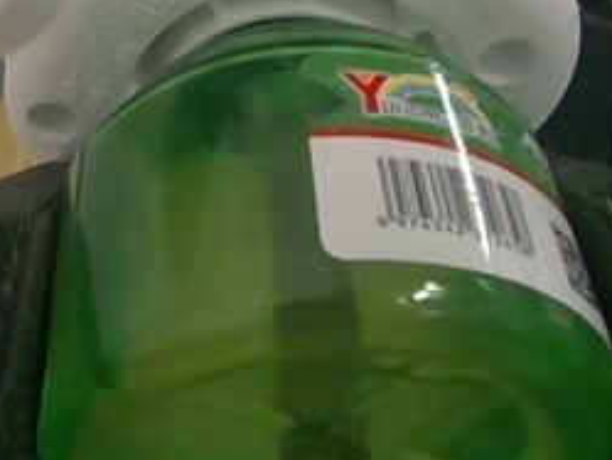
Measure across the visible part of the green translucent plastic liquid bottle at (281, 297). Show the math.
Physical size ≈ 3.8 cm
Opposite edges: (55, 297), (591, 297)
Size in the image = 591 - 55 = 536 px
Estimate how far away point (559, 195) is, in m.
0.076
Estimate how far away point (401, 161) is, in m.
0.066
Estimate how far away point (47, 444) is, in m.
0.068
